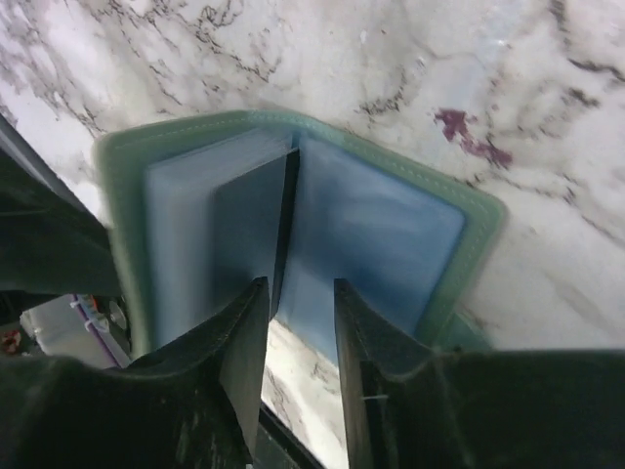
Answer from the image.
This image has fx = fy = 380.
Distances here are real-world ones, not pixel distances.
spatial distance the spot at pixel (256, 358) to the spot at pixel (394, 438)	2.8 inches
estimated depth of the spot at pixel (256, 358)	4.4 inches
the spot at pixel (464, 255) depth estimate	4.9 inches
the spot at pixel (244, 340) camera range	3.7 inches
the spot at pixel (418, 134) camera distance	4.7 inches
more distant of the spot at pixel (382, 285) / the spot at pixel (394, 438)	the spot at pixel (382, 285)
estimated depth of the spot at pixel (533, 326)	4.6 inches
